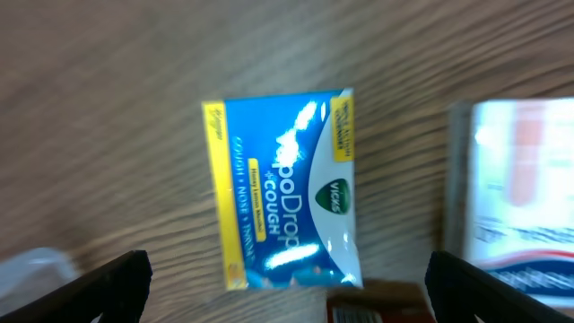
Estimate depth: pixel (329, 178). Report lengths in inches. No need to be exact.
Approximately 6 in.
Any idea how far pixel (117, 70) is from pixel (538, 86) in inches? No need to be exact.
Approximately 10 in.
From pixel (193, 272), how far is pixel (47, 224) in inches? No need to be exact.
Approximately 4 in.
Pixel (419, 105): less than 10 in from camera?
Yes.
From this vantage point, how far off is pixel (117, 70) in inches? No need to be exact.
Approximately 7 in.
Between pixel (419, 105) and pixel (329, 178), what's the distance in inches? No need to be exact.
Approximately 3 in.
